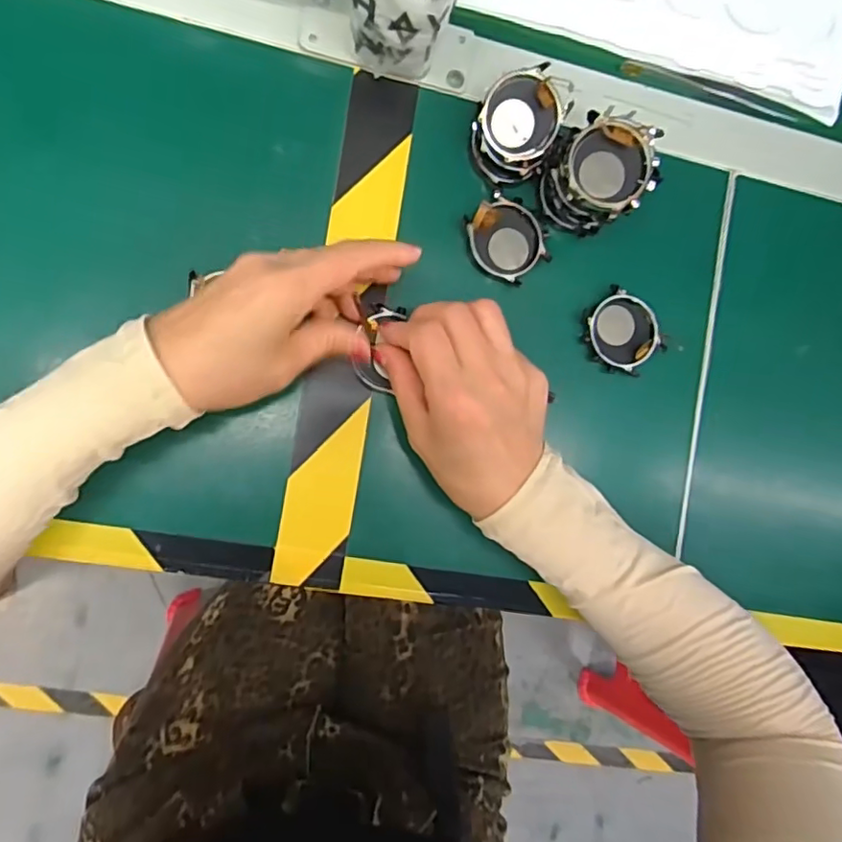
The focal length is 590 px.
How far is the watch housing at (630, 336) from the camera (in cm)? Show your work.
Opposite edges: (596, 304), (648, 360)
Physical size ≈ 4.7 cm
Size in the image = √((648 − 596)² + (360 − 304)²) = 76 px
Depth = focal length × physical size / size in the image = 590 × 4.7 / 76 = 36.5 cm
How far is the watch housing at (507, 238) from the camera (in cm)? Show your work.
Opposite edges: (477, 206), (530, 271)
Physical size ≈ 4.9 cm
Size in the image = √((530 − 477)² + (271 − 206)²) = 84 px
Depth = focal length × physical size / size in the image = 590 × 4.9 / 84 = 34.4 cm
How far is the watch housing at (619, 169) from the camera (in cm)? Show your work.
Opposite edges: (609, 112), (609, 215)
Physical size ≈ 5.5 cm
Size in the image = 215 − 112 = 103 px
Depth = focal length × physical size / size in the image = 590 × 5.5 / 103 = 31.5 cm
